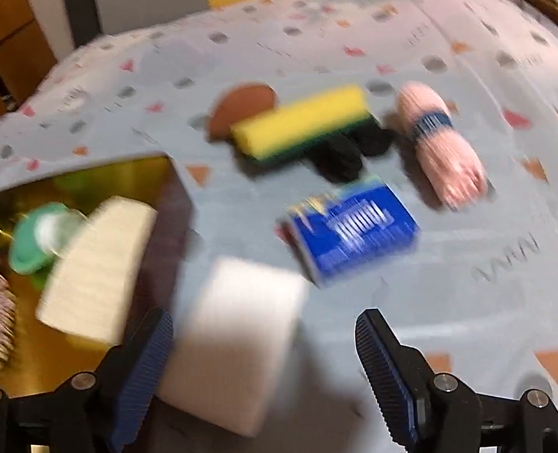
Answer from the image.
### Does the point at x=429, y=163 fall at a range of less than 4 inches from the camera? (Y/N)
N

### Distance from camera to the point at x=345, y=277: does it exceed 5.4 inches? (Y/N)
Y

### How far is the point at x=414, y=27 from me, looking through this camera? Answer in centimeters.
The point at x=414, y=27 sits about 42.1 centimeters away.

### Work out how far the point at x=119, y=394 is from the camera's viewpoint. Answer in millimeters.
67 millimeters from the camera.

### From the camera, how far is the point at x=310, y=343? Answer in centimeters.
It's about 19.2 centimeters away.

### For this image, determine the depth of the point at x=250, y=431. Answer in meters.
Approximately 0.147 meters.

